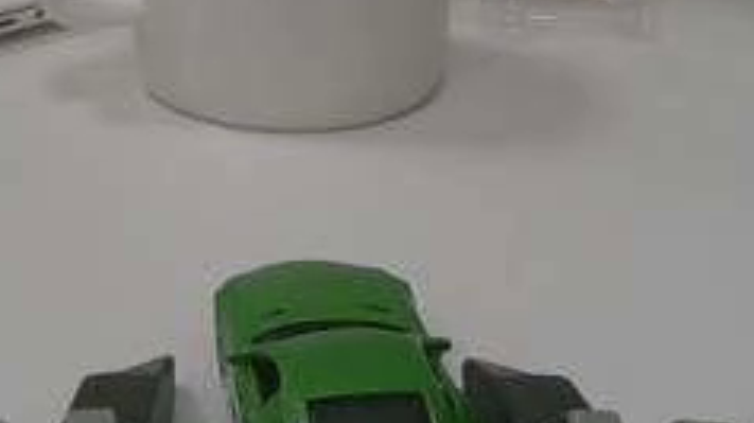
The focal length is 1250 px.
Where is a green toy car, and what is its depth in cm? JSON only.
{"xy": [351, 411], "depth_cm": 19.2}
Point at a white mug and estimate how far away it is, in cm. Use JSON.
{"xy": [287, 11], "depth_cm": 32.4}
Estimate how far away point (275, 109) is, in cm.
33.5
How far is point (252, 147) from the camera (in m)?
0.329
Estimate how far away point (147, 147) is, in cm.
32.8
